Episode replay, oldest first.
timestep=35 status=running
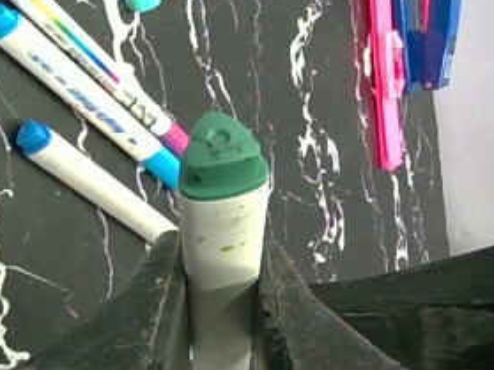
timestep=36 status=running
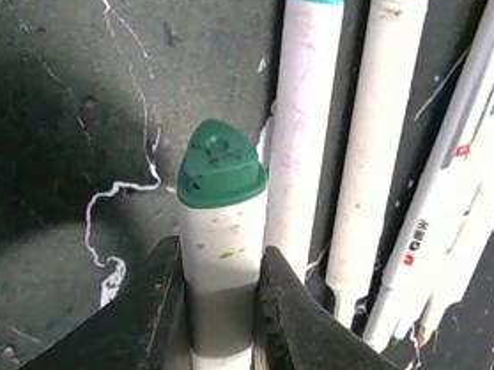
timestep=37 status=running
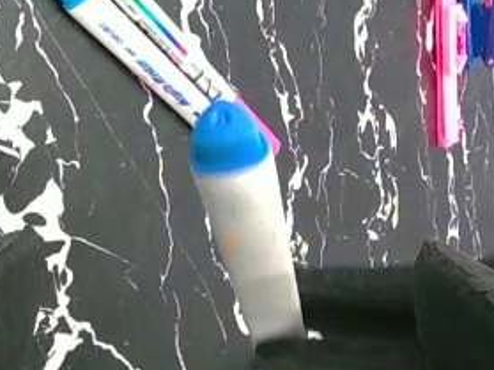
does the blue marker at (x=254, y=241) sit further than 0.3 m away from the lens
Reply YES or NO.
NO
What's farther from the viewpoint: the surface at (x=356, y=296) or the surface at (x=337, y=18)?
the surface at (x=337, y=18)
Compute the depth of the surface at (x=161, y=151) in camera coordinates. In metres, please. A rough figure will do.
0.28 m
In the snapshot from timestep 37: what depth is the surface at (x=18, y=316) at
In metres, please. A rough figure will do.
0.13 m
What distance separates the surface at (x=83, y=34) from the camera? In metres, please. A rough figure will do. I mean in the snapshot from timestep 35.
0.26 m
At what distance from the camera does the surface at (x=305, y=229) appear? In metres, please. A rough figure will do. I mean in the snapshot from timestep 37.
0.38 m
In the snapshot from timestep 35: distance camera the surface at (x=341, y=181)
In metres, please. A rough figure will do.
0.48 m
